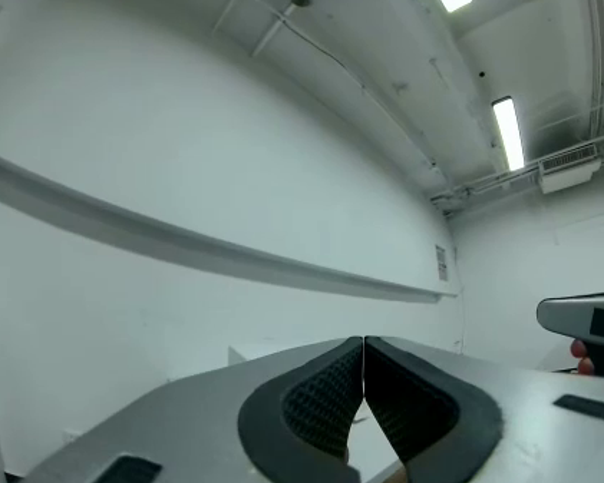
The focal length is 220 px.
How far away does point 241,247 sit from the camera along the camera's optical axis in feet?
3.98

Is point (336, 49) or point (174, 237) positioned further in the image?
point (336, 49)

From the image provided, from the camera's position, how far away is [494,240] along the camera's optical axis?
2.62 metres

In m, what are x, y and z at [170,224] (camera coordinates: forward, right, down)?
(1.008, -0.630, -0.074)

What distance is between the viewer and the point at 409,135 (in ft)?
6.51

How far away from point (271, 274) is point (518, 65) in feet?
9.93

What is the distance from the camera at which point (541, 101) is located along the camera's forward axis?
1212 millimetres

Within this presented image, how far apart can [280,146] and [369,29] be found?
1.30 meters

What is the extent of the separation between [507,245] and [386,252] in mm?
2418

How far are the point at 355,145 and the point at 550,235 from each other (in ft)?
10.59

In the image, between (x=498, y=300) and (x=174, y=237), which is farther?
(x=498, y=300)

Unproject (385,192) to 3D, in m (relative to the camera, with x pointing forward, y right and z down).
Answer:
(2.197, 0.892, -0.539)

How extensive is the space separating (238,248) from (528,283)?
12.197ft

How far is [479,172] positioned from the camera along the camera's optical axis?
2.48 m

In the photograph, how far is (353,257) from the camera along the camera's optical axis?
5.499ft

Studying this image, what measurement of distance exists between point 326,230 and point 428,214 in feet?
7.09

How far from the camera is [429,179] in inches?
104.49

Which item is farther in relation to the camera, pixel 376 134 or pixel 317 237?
pixel 376 134

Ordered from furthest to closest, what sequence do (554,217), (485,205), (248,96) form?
(485,205)
(554,217)
(248,96)

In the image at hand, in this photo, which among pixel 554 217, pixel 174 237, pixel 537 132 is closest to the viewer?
pixel 174 237

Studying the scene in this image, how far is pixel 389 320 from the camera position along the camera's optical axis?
196.5 centimetres

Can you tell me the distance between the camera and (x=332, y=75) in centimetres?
160.7

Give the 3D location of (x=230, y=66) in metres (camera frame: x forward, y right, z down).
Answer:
(1.350, -0.600, -1.255)
